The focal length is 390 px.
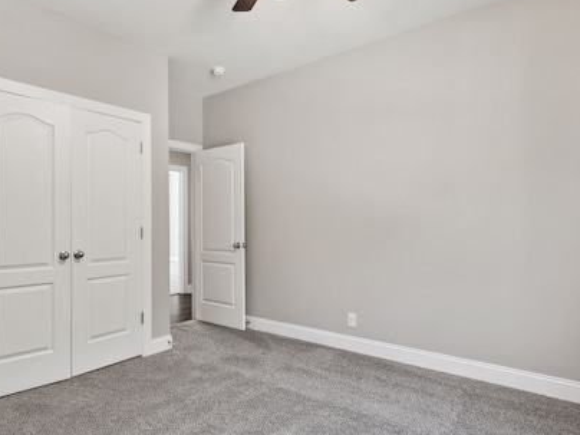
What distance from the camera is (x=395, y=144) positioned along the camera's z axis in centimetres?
343

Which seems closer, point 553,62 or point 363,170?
point 553,62

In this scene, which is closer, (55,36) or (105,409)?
(105,409)

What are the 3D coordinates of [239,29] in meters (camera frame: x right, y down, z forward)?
(-0.43, -1.56, 3.27)

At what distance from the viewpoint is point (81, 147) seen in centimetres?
306

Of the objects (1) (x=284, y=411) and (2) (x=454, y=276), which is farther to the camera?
(2) (x=454, y=276)

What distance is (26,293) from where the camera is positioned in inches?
108

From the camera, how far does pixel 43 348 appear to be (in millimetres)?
2808

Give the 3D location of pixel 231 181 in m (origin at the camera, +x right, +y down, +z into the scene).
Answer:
(-0.66, -0.40, 4.39)

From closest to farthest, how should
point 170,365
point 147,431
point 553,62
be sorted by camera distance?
point 147,431
point 553,62
point 170,365

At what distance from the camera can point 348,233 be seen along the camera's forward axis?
3697 millimetres

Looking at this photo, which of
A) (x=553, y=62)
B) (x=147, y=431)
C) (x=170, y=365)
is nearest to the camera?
(x=147, y=431)

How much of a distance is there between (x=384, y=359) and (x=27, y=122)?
3366mm

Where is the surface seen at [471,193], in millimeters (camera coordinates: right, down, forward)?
(1395, -185, 3040)

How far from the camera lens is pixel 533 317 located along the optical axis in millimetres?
2759

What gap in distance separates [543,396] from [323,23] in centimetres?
320

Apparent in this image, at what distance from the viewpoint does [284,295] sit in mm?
4145

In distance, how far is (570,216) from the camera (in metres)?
2.64

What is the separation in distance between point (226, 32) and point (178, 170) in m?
3.75

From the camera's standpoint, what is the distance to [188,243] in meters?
6.65

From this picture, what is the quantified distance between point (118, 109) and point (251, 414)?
104 inches

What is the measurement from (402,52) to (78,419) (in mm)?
3628

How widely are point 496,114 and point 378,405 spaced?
2.24 meters
